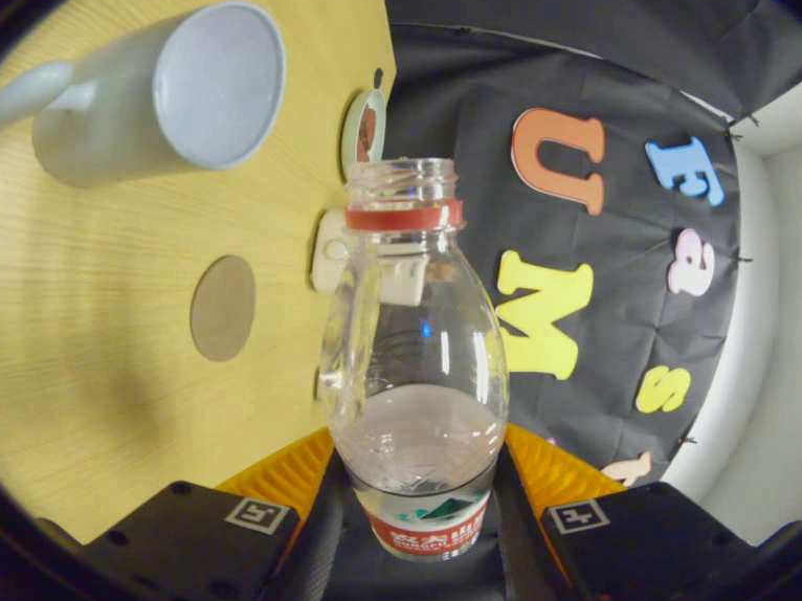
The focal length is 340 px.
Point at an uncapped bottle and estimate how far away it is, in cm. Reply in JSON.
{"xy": [415, 362], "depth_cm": 8.8}
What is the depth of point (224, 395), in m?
0.282
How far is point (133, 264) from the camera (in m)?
0.161
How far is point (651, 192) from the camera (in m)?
0.894
